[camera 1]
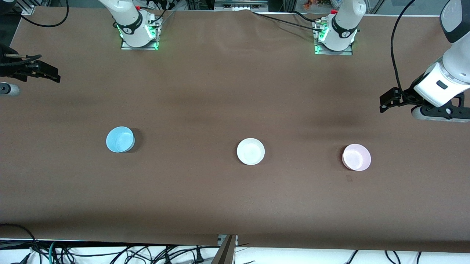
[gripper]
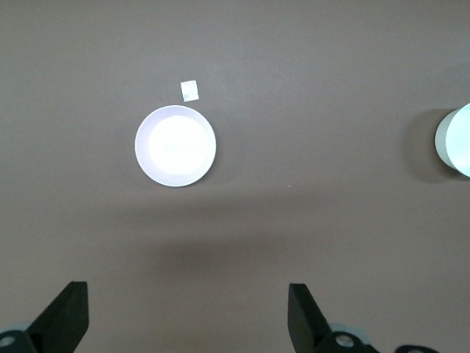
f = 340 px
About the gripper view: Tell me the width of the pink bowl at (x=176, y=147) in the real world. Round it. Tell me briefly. Around 0.13 metres, I'd say.
